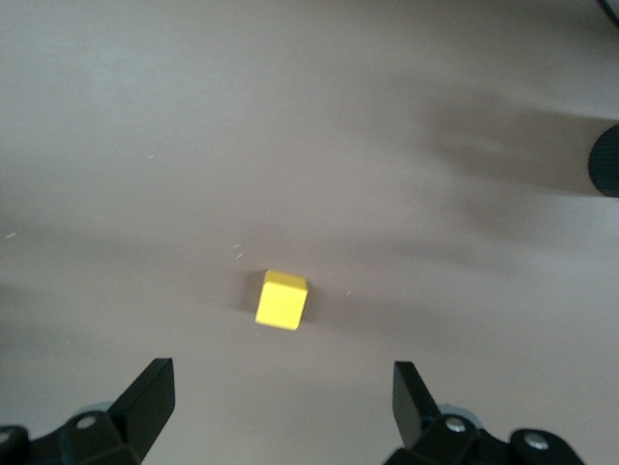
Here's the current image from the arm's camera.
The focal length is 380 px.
The camera's distance to the point at x=271, y=278 comes out to 0.443 m.
The camera's distance to the point at x=231, y=215 comes out to 0.453 m.
The camera's distance to the block located at x=282, y=299 comes out to 0.431 m.
The camera's distance to the point at x=224, y=133 comes out to 0.433 m.
The camera's distance to the point at x=130, y=367 comes out to 0.484 m.
The camera's distance to the point at x=61, y=181 comes out to 0.430 m.
From where the picture was taken, the point at x=581, y=291 is about 0.510 m away.
distance from the block located at x=282, y=299 to the point at x=169, y=263 is roughly 0.149 m
